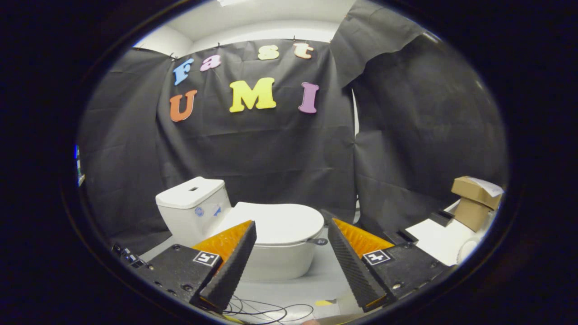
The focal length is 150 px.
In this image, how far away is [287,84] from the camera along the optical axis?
42.78 inches

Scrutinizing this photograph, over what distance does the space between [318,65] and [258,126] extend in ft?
2.873

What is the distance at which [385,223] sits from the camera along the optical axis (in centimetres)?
70.1

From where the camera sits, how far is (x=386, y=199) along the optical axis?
742 mm

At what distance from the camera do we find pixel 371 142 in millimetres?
905

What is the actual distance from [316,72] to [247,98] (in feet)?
2.223

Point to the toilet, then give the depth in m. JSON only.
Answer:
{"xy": [277, 225], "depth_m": 0.555}

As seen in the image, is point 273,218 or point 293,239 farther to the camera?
point 273,218

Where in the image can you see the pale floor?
(293, 289)

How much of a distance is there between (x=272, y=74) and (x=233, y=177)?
1124 millimetres

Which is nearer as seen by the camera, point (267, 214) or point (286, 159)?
point (267, 214)

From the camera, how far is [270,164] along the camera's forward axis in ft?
4.053

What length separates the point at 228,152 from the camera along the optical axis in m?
1.163

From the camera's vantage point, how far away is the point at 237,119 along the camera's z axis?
1108mm

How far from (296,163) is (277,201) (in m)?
0.444

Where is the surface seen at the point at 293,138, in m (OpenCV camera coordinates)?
(0.002, -0.256, 1.215)

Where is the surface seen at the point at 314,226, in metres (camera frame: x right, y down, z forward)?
(0.088, 0.284, 0.537)

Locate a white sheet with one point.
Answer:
[435, 239]

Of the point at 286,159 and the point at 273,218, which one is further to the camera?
the point at 286,159

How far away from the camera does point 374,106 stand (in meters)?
0.787
